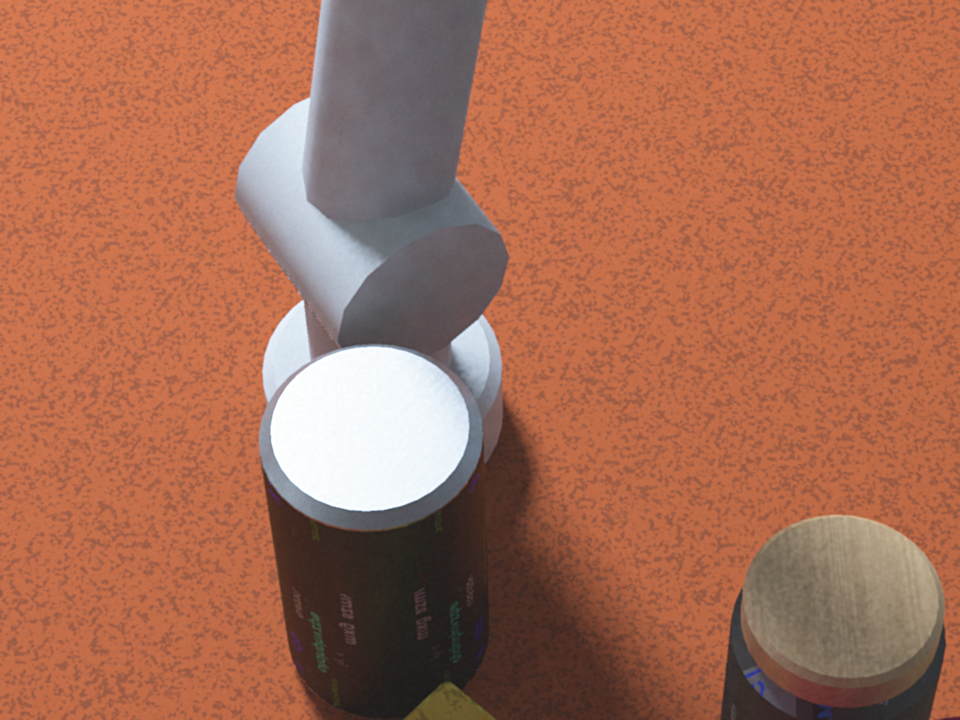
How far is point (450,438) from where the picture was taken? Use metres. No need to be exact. 0.80 m.
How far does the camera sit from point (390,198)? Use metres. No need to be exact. 0.83 m.
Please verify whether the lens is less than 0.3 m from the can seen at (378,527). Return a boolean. False
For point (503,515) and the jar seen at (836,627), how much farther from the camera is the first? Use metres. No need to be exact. 0.18 m.
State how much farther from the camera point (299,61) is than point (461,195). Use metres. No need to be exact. 0.20 m.
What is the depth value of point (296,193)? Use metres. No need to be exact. 0.85 m.
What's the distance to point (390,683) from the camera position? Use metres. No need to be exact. 0.86 m.
